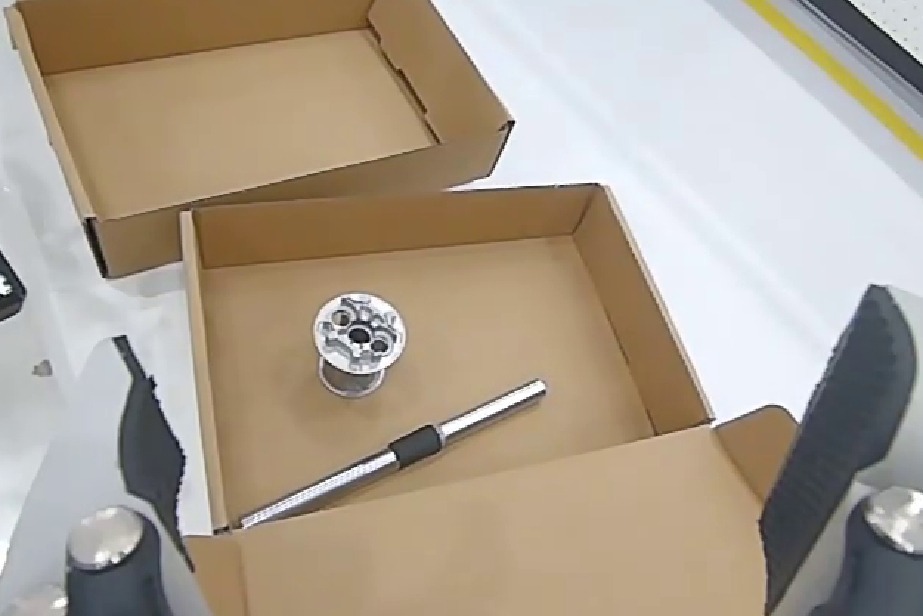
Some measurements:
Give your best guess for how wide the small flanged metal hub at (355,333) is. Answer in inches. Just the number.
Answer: 2.1
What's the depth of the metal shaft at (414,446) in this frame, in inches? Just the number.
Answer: 17.9
